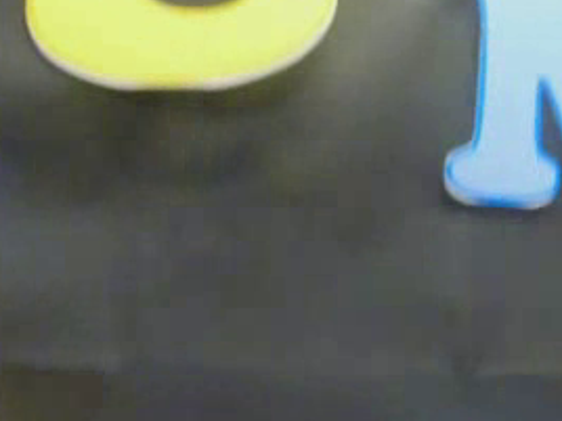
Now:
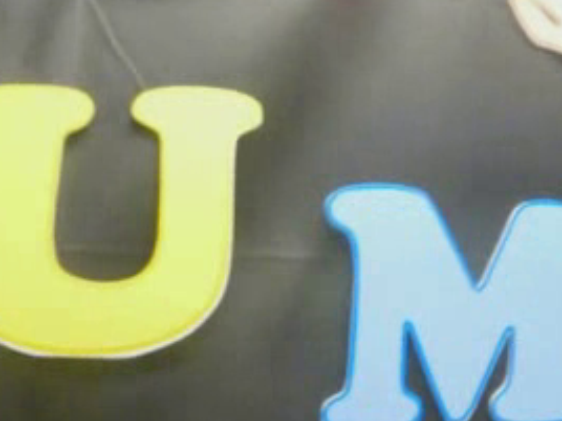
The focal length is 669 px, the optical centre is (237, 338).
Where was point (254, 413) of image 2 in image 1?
[368, 166]
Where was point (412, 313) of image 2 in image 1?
[548, 71]
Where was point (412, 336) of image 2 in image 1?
[548, 95]
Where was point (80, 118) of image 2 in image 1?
out of view
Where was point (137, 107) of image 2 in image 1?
out of view
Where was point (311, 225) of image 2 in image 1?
out of view
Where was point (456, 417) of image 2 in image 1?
out of view
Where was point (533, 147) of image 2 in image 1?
out of view
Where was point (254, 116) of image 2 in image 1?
out of view
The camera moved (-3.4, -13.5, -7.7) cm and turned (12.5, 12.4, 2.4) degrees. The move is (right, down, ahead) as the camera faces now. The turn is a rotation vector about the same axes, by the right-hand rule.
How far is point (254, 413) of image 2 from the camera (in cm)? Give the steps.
In image 1: (368, 166)
Lens distortion: too large to triangulate
Depth by eye ≈ 69.7 cm
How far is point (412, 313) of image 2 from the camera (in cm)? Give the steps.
In image 1: (548, 71)
Lens distortion: too large to triangulate
Depth by eye ≈ 73.0 cm
